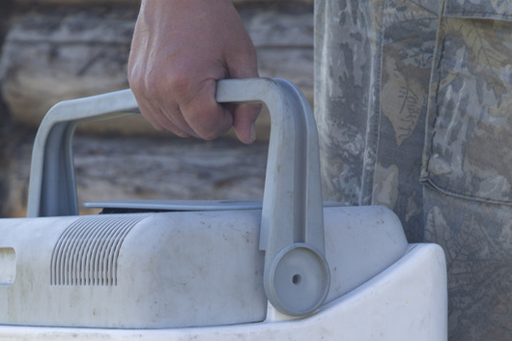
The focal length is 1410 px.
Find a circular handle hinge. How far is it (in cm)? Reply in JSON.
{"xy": [298, 280], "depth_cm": 102.6}
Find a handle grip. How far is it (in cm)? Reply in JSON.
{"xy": [280, 185], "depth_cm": 103.0}
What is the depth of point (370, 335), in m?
1.04
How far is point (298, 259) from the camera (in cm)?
102.3
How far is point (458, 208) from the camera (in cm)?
109.6
